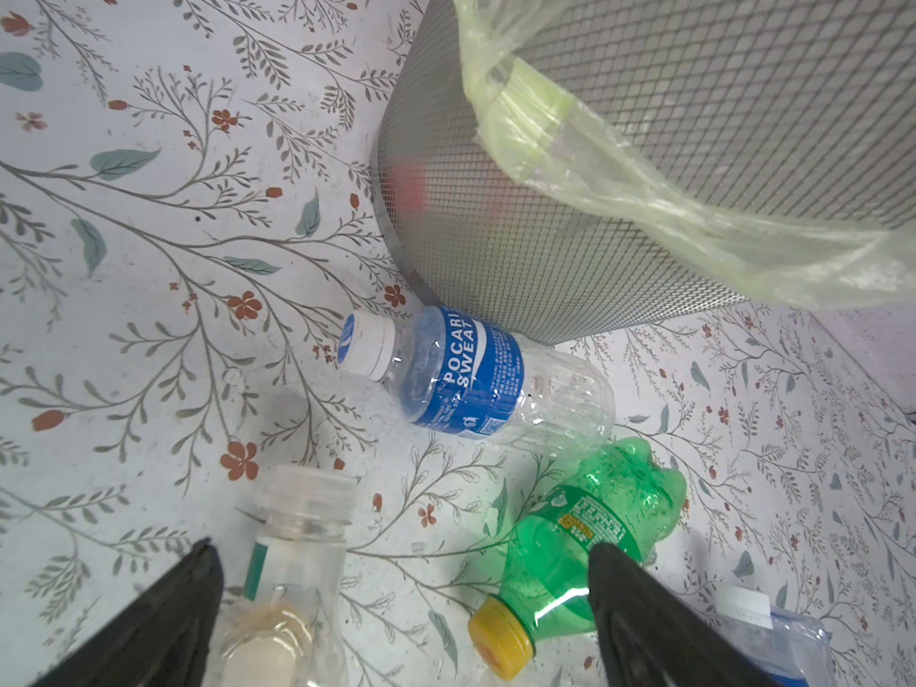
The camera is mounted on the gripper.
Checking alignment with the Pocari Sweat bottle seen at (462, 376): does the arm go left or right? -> Right.
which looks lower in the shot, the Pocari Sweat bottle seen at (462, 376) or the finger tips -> The finger tips.
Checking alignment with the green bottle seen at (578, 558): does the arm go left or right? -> Right.
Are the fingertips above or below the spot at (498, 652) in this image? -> Above.
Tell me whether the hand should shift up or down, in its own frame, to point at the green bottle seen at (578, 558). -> Down.
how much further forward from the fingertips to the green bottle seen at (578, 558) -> 7 cm.
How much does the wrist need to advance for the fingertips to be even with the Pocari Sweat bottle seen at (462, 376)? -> 10 cm.
